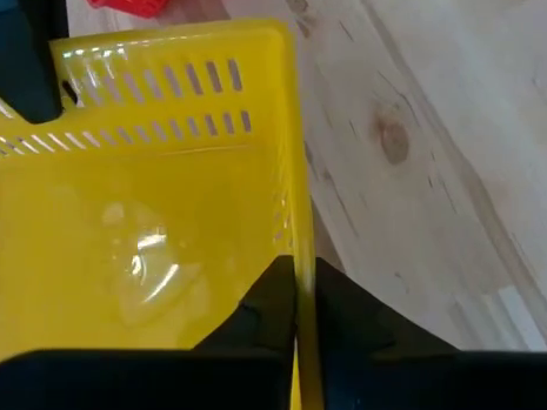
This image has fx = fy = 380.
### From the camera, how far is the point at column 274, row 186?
17.5 cm

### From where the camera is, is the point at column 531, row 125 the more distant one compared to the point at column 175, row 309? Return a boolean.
true

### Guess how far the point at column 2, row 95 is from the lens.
13.1 cm

